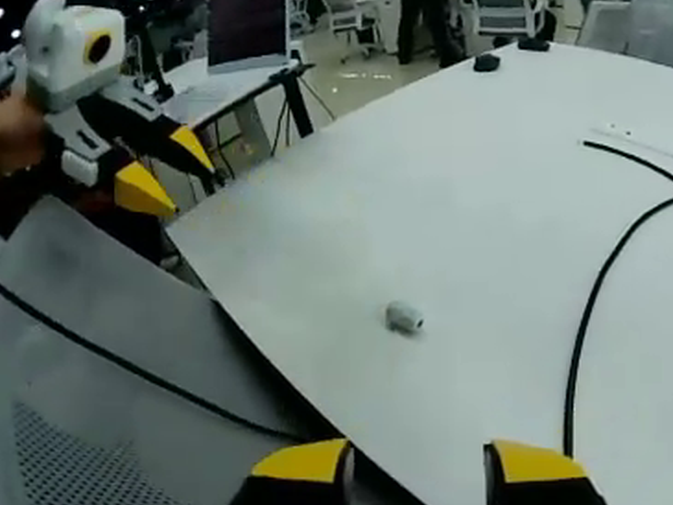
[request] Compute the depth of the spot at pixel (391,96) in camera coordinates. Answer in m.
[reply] Close to 0.794 m.
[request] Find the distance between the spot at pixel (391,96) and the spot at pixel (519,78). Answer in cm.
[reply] Around 28.7 cm.
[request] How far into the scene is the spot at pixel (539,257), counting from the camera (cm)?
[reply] Approximately 34.3 cm.
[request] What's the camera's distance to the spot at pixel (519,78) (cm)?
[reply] It's about 73.2 cm away.
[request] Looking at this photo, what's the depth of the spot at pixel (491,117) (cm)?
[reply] 60.5 cm.
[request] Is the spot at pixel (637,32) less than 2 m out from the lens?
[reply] Yes
